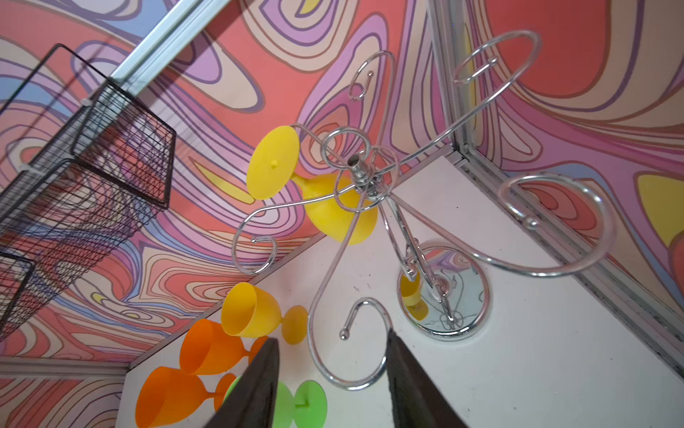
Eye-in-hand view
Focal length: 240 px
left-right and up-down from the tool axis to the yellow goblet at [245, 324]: 14.2 centimetres to the left, 26.9 centimetres down
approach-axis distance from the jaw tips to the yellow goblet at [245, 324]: 23.8 centimetres
